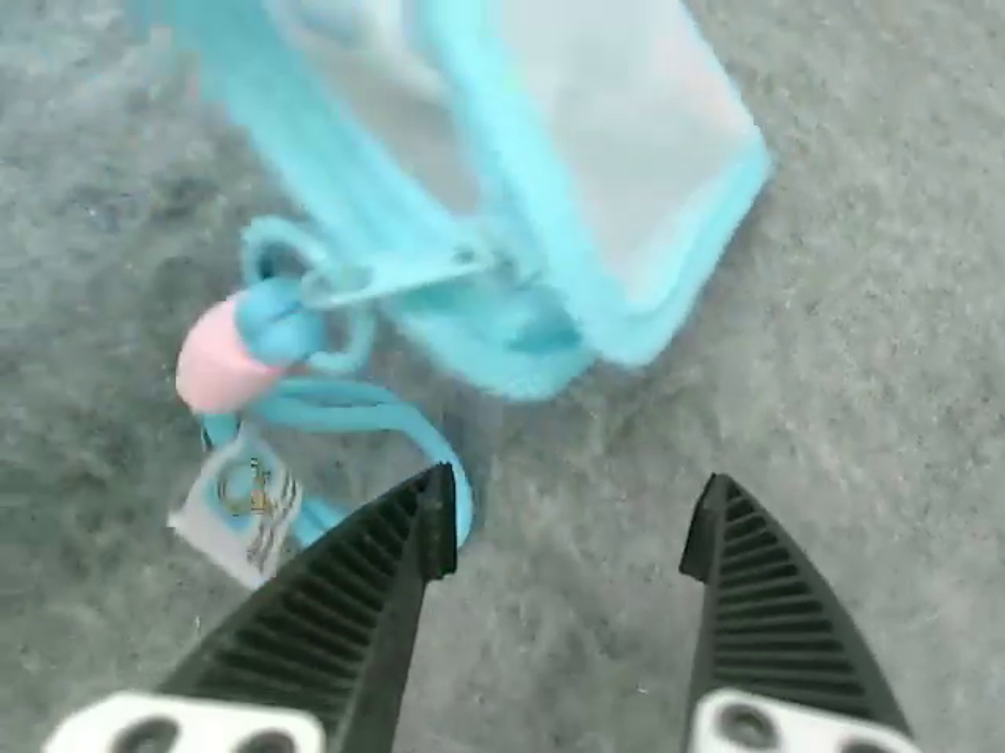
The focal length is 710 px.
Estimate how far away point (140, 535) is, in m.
0.177
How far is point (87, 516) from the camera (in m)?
0.175
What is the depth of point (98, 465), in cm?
17.9
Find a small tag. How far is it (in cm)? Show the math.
Position in the image: (239, 510)
Opposite edges: (200, 471), (284, 536)
Apparent size = √((284 - 200)² + (536 - 471)²) = 106 px
Actual size ≈ 2.8 cm
Distance = focal length × actual size / apparent size = 710 × 2.8 / 106 = 18.8 cm
